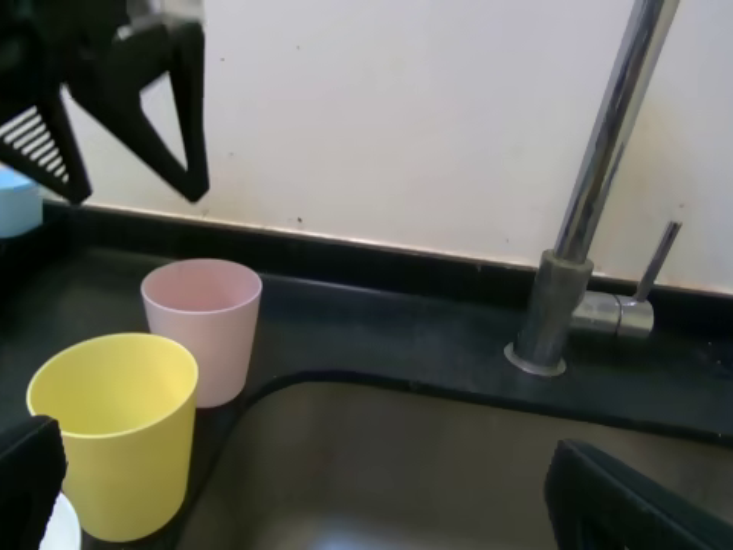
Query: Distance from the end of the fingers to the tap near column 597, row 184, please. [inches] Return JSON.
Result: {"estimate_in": 13.7}
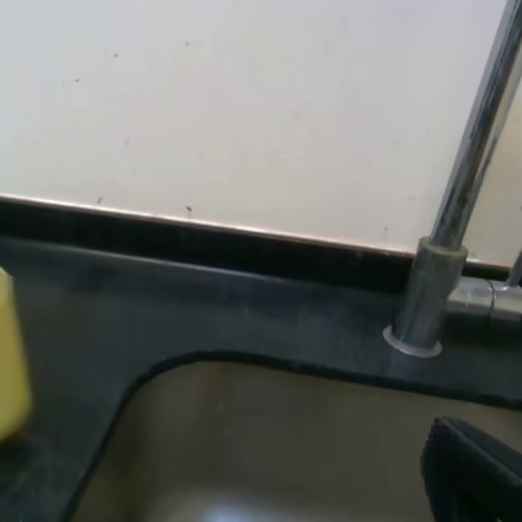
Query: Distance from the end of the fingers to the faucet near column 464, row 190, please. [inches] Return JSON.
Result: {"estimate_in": 13.7}
